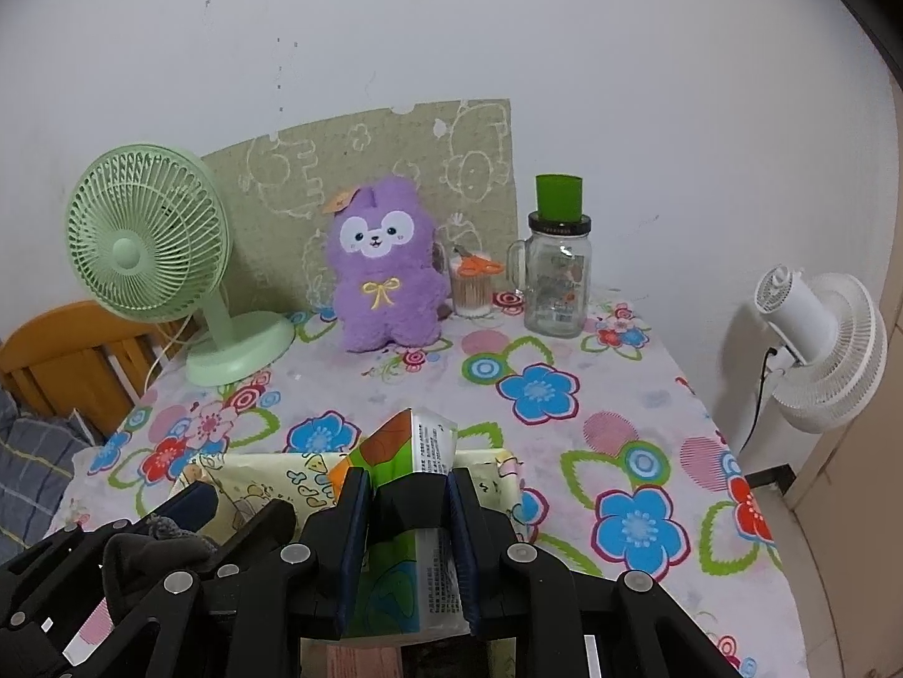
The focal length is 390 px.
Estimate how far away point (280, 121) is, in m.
0.42
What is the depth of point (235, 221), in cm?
51.0
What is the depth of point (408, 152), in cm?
44.3
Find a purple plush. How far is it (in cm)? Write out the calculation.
Pixel: (379, 246)
Edges: (335, 271), (432, 258)
Apparent size = sqrt((432 - 335)^2 + (271 - 258)^2) = 98 px
True size: about 11.7 cm
Depth = focal length * true size / apparent size = 390 * 11.7 / 98 = 46.6 cm
